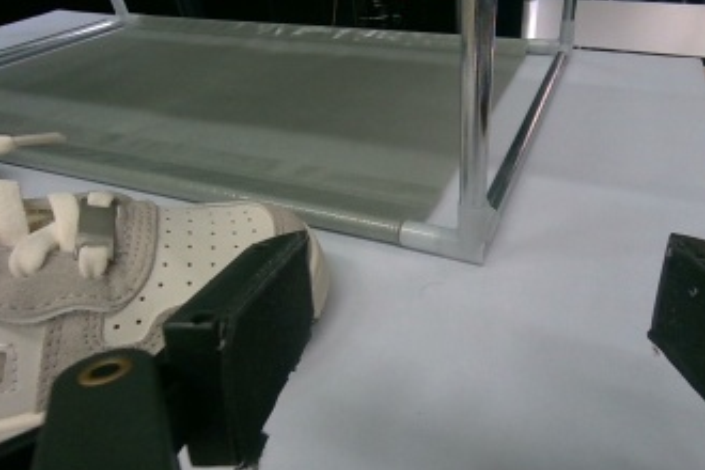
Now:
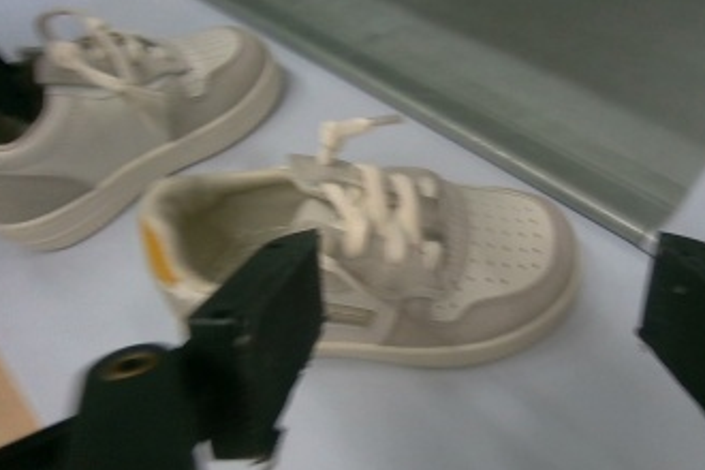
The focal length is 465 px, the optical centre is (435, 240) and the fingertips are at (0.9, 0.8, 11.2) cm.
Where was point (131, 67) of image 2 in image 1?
out of view
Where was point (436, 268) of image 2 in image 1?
[102, 275]
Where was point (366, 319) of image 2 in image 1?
out of view
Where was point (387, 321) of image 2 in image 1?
[33, 365]
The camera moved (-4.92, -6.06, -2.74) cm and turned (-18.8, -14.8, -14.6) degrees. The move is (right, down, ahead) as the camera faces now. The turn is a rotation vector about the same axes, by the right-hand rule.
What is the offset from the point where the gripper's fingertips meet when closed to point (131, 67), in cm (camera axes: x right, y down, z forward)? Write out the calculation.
Match in image 1: out of view, so can't triangulate
Depth ≈ 20.7 cm
Right of the camera ≈ -13.7 cm
Down from the camera ≈ -7.8 cm
Offset = (right, down, depth) - fingertips = (-13.7, -7.8, 20.7) - (0.9, 0.8, 11.2) = (-14.6, -8.6, 9.5) cm
Would closing now pinch that exact spot? no
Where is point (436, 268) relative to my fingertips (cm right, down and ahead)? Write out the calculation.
Match in image 1: (102, 275)
Lens distortion: small
With the camera's turn undone = (102, 275) rotated by (18.8, 14.8, 14.6) degrees = (266, 61)
Disparity in y = 61 - 268 = -207 px
Pixels from centre = 61 - 240 = -179 px
Depth = (focal length * move down - pixels from centre * move ahead) / disparity = (465 * (-6.06) - (-179) * (-2.74)) / (-207) = (-2817.9 - 490.46) / (-207) = -3308.36 / (-207) = 16.0 cm
Right of the camera = (x - centre x) * depth / focal length = (436 - 435) * 16.0 / 465 = 0.0 cm
Down from the camera = (y - centre y) * depth / focal length = (268 - 240) * 16.0 / 465 = 1.0 cm
Offset = (right, down, depth) - fingertips = (0.0, 1.0, 16.0) - (0.9, 0.8, 11.2) = (-0.9, 0.2, 4.8) cm
Would closing now pinch that exact spot? no
